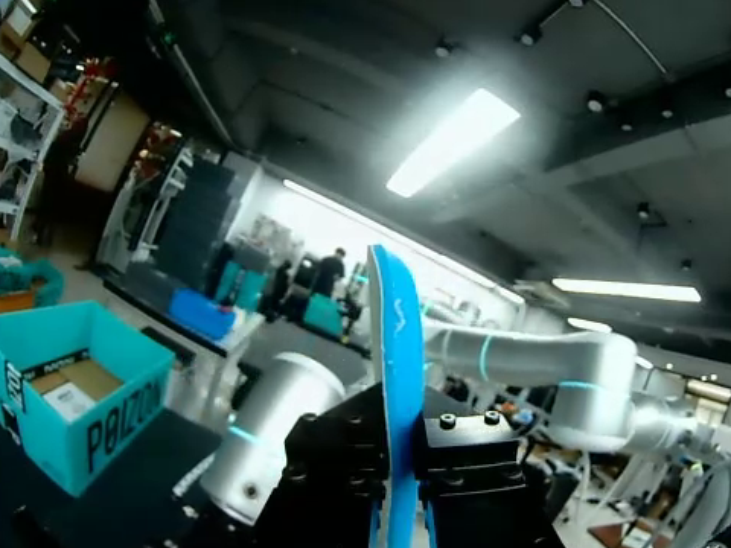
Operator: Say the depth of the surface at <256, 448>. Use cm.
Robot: 26.4cm.
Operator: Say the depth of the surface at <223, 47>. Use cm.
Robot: 283.1cm.
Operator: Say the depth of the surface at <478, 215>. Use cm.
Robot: 419.9cm.
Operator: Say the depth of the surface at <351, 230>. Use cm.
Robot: 481.0cm.
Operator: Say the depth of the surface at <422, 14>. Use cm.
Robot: 175.2cm.
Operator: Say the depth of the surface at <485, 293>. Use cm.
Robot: 484.0cm.
